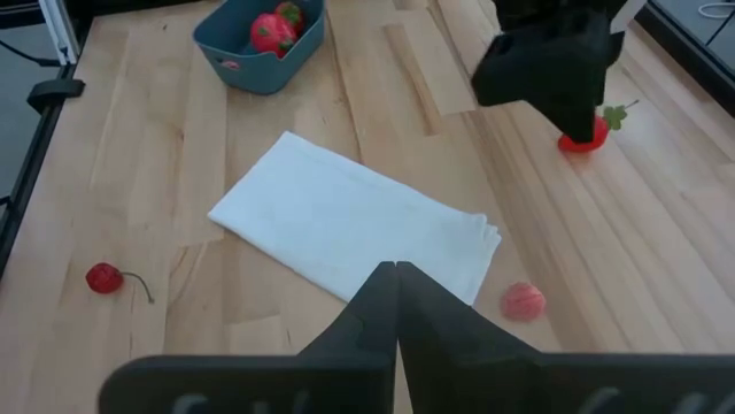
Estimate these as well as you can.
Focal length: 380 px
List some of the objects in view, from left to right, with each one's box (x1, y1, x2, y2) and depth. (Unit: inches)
- red strawberry: [86, 262, 154, 304], 11.9 in
- blue plastic basket: [193, 0, 325, 94], 17.2 in
- white cloth: [209, 132, 501, 305], 13.2 in
- red strawberry: [250, 14, 296, 59], 16.6 in

